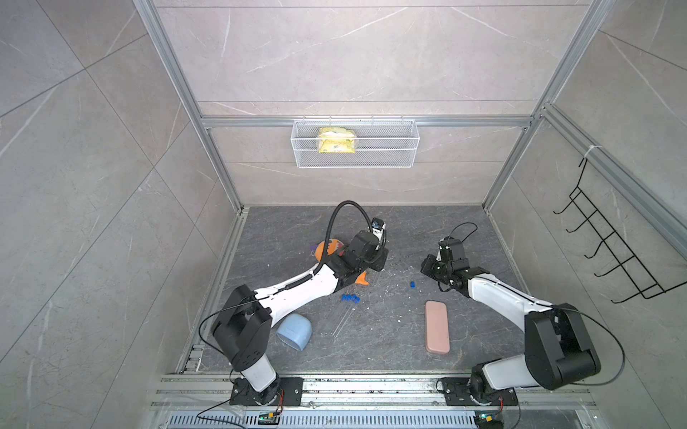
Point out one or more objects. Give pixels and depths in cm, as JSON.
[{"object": "white wire basket", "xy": [398, 146], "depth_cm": 90.3}, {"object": "pink rectangular case", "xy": [436, 316], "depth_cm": 87.1}]
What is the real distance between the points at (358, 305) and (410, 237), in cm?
38.4
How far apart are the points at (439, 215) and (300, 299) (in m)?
0.879
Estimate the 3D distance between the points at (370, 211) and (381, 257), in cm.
50.1
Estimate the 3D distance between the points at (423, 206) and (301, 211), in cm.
57.4
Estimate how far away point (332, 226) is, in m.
0.632
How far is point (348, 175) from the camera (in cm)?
114.1
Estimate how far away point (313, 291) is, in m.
0.542
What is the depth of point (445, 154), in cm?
106.4
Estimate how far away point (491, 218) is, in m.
1.257
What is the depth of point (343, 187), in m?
1.199
